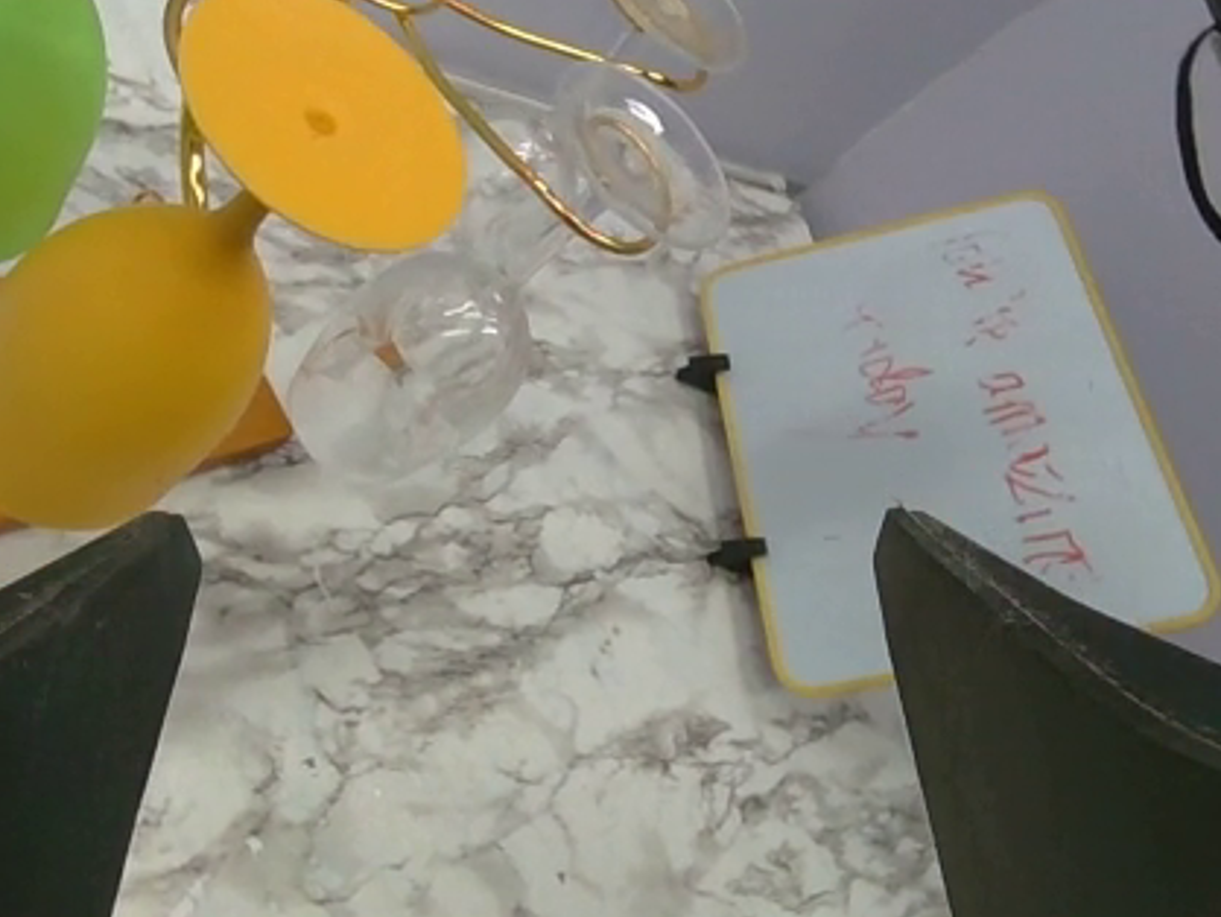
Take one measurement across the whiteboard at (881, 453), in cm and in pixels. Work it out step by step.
True size ≈ 28.0 cm
Endpoints: (736, 482), (1143, 403)
Apparent size = sqrt((1143 - 736)^2 + (482 - 403)^2) = 415 px
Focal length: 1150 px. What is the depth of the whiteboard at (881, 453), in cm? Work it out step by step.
Depth = focal length * true size / apparent size = 1150 * 28.0 / 415 = 77.6 cm
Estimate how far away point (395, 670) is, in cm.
60.6
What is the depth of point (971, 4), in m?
0.976
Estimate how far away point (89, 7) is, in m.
0.331
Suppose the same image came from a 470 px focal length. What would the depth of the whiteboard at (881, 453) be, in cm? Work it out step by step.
Depth = focal length * true size / apparent size = 470 * 28.0 / 415 = 31.7 cm
